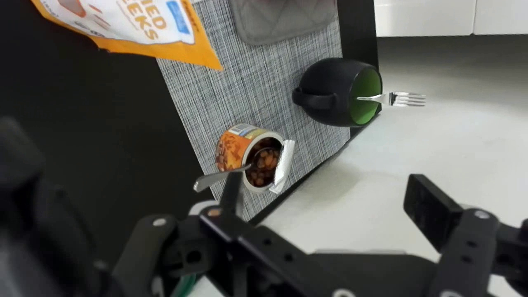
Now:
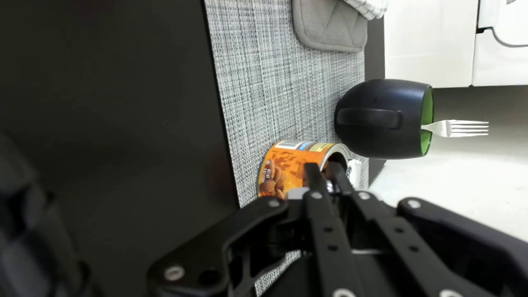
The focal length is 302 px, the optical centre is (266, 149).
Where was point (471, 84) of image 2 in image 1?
[472, 32]
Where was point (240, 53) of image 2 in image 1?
[188, 72]
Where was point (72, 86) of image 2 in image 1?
[77, 127]
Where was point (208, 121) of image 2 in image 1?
[168, 124]
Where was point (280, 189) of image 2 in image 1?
[226, 162]
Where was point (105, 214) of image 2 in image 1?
[109, 185]
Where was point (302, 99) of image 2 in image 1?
[257, 86]
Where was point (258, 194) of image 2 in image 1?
[215, 163]
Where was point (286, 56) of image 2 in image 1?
[234, 59]
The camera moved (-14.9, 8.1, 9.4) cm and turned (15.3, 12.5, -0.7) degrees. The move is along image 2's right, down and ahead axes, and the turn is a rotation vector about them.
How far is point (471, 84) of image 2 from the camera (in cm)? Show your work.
Same point in image 1: (472, 32)
Lens distortion: small
Corrected for the turn = (472, 32) rotated by (-15.3, -12.5, 0.7) degrees = (379, 127)
Parallax in x = 379 - 471 = -92 px
Pixels from centre = 379 - 266 = 113 px
Depth = (focal length · move right - pixels from centre · move ahead) / parallax = (302 · (-14.9) - 113 · 9.4) / (-92) = (-4499.8 - 1062.2) / (-92) = -5562 / (-92) = 60.5 cm
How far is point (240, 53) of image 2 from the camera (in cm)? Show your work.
Same point in image 1: (188, 72)
Lens distortion: small
Corrected for the turn = (188, 72) rotated by (-15.3, -12.5, 0.7) degrees = (117, 150)
Parallax in x = 117 - 240 = -123 px
Pixels from centre = 117 - 266 = -149 px
Depth = (focal length · move right - pixels from centre · move ahead) / parallax = (302 · (-14.9) - (-149) · 9.4) / (-123) = (-4499.8 - (-1400.6)) / (-123) = -3099.2 / (-123) = 25.2 cm
